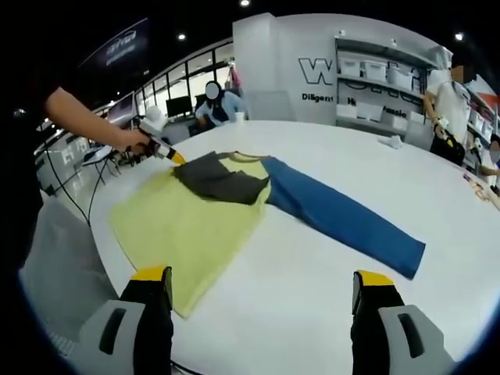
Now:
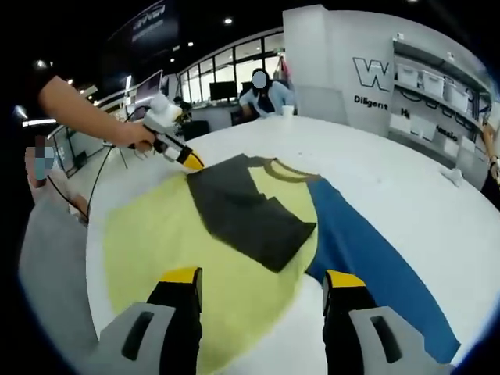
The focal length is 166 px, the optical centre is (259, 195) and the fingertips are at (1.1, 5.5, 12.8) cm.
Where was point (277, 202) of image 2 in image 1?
[242, 172]
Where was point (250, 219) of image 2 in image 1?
[226, 185]
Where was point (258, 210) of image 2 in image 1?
[230, 179]
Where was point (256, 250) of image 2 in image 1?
[234, 197]
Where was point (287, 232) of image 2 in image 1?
[252, 185]
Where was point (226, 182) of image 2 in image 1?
[205, 168]
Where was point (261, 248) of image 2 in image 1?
[237, 195]
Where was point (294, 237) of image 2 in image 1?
[257, 187]
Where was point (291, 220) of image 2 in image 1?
[253, 179]
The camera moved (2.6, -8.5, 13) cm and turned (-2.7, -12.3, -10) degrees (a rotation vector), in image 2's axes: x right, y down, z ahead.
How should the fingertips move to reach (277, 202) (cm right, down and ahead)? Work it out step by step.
Same point in image 1: (242, 172)
Lens distortion: small
Without the rotation = (242, 172) rotated by (2.7, 12.3, 10) degrees = (283, 164)
Parallax in y = 164 - 202 = -38 px
Pixels from centre = 164 - 195 = -31 px
Depth = (focal length * move down - pixels from centre * move ahead) / parallax = (166 * (-8.5) - (-31) * 13) / (-38) = (-1411 - (-403)) / (-38) = -1008 / (-38) = 26.5 cm
Right of the camera = (x - centre x) * depth / focal length = (277 - 259) * 26.5 / 166 = 2.9 cm
Down from the camera = (y - centre y) * depth / focal length = (202 - 195) * 26.5 / 166 = 1.1 cm
Offset = (right, down, depth) - fingertips = (2.9, 1.1, 26.5) - (1.1, 5.5, 12.8) = (1.8, -4.4, 13.7) cm
Is that point where the fingertips would close? no
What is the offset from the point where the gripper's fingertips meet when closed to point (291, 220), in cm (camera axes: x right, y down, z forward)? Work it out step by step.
Same point in image 1: (253, 179)
Lens distortion: small
Without the rotation = (253, 179) rotated by (2.7, 12.3, 10) degrees = (293, 173)
Parallax in y = 173 - 220 = -47 px
Pixels from centre = 173 - 195 = -22 px
Depth = (focal length * move down - pixels from centre * move ahead) / parallax = (166 * (-8.5) - (-22) * 13) / (-47) = (-1411 - (-286)) / (-47) = -1125 / (-47) = 23.9 cm
Right of the camera ~ 4.8 cm
Down from the camera ~ 3.7 cm
Offset = (right, down, depth) - fingertips = (4.8, 3.7, 23.9) - (1.1, 5.5, 12.8) = (3.7, -1.8, 11.1) cm
Is that point where the fingertips would close? no
